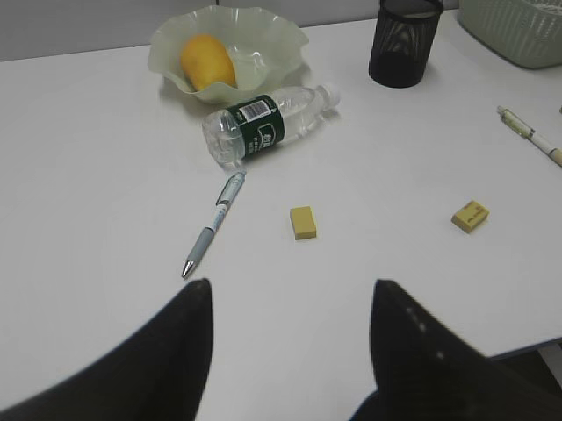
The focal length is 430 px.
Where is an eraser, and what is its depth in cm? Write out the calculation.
Location: (472, 214)
Opposite edges: (458, 226), (482, 205)
Apparent size = √((482 - 458)² + (226 - 205)²) = 32 px
Real size ≈ 3.4 cm
Depth = focal length × real size / apparent size = 430 × 3.4 / 32 = 45.7 cm
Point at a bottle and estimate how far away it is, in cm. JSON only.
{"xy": [239, 131], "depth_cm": 46.5}
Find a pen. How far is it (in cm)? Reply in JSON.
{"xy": [233, 186], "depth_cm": 47.3}
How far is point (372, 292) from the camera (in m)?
0.390
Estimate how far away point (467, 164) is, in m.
0.502
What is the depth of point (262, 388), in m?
0.333
